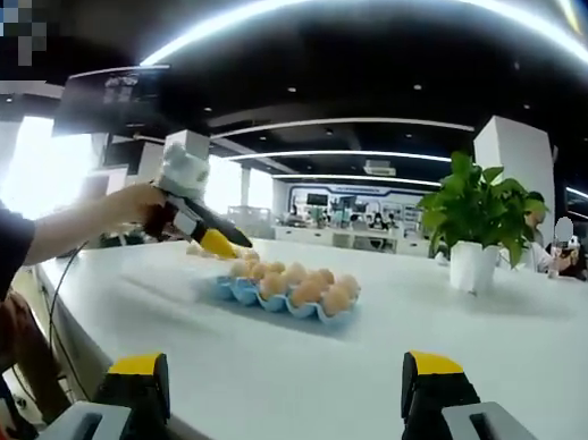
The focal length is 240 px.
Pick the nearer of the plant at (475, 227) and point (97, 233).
Point (97, 233)
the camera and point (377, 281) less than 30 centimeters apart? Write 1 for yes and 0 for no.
0
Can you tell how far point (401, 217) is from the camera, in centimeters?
553.6 centimeters
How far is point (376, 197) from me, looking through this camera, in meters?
5.679 meters
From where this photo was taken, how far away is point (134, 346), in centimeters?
19.1 centimeters
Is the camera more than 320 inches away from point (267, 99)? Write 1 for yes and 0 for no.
0
